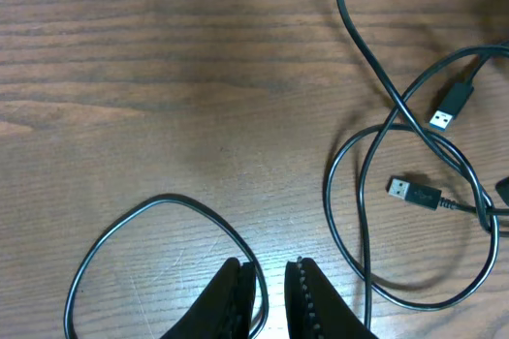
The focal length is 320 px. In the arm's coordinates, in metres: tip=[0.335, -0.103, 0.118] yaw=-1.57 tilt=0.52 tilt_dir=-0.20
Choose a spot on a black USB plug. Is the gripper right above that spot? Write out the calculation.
Black USB plug: pixel (422, 195)
Spot straight below the gripper: (249, 222)
Offset right in the image ≈ 0.124 m
Offset up in the image ≈ 0.020 m
Image right, in the arm's axes = (cos(yaw), sin(yaw)) = (cos(-1.57), sin(-1.57)) = (0.001, -1.000)
Image up, in the arm's axes = (-sin(yaw), cos(yaw)) = (1.000, 0.001)
Move = offset right * image right + offset up * image up = 0.124 * (0.001, -1.000) + 0.020 * (1.000, 0.001) = (0.020, -0.124) m
New position = tip + move = (0.335, -0.103) + (0.020, -0.124) = (0.355, -0.227) m
Length of the move = sqrt(0.020^2 + (-0.124)^2) = 0.126 m
Lined up (within 0.02 m)? 0.126 >= 0.02, so no
